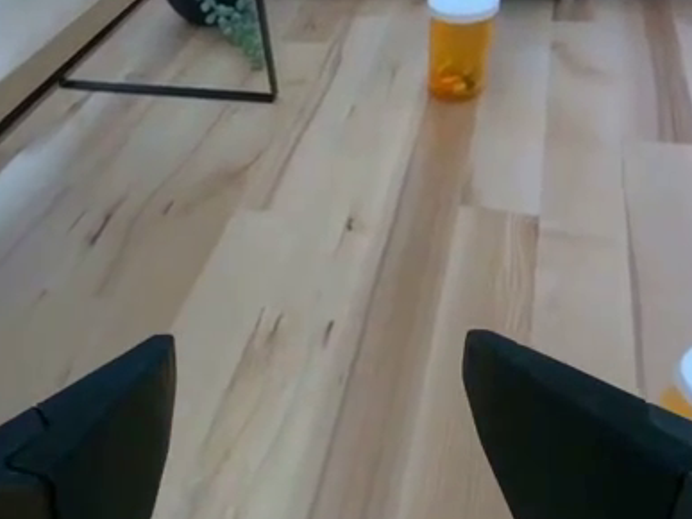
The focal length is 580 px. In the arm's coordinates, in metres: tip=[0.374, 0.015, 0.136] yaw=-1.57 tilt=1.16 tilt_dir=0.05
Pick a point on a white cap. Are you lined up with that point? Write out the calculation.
White cap: at (464, 2)
Going straight down, the gripper lands: below the picture
Error right in the picture ≈ 0.112 m
Error up in the picture ≈ 0.322 m
Picture right, in the arm's axes = (cos(yaw), sin(yaw)) = (cos(-1.57), sin(-1.57)) = (0.001, -1.000)
Picture up, in the arm's axes = (-sin(yaw), cos(yaw)) = (1.000, 0.001)
Move = error right × picture right + error up × picture up = 0.112 × (0.001, -1.000) + 0.322 × (1.000, 0.001) = (0.322, -0.112) m
New position = tip + move = (0.374, 0.015) + (0.322, -0.112) = (0.696, -0.097) m
Length of the move = √(0.322² + (-0.112)²) = 0.341 m
Lined up (within 0.02 m)? 0.341 ≥ 0.02, so no
